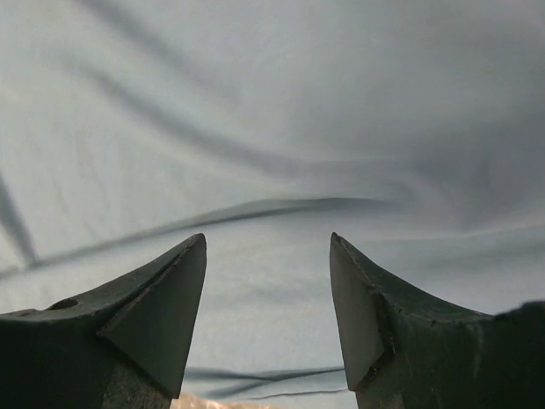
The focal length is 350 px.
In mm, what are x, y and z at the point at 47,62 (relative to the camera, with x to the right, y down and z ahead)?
(-148, -93, 225)

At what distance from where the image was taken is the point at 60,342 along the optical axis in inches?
2.07

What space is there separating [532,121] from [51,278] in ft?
1.20

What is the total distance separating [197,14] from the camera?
18.9 centimetres

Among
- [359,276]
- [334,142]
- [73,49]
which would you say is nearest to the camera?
[359,276]

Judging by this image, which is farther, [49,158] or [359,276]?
[49,158]

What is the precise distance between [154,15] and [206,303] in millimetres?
199

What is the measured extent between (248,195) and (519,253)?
0.16 meters

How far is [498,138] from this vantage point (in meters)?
0.17

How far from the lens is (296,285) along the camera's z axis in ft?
0.79

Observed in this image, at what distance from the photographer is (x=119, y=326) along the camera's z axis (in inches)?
2.80

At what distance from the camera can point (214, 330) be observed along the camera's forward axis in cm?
27.6

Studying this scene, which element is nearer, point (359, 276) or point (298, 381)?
point (359, 276)

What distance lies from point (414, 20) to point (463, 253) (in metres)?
0.13

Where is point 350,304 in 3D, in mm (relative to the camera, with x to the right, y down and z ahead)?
(23, 30, 103)

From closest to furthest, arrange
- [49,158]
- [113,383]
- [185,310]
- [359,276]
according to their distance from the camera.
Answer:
[113,383] → [359,276] → [185,310] → [49,158]

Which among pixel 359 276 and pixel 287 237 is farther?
pixel 287 237

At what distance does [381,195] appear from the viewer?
200mm

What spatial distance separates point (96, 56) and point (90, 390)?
0.689 ft

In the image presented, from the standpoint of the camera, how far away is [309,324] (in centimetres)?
24.9

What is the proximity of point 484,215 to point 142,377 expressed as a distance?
7.33 inches

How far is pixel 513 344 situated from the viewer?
1.41 inches

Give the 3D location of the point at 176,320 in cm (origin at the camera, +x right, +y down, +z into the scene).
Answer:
(-3.0, 3.6, 10.7)
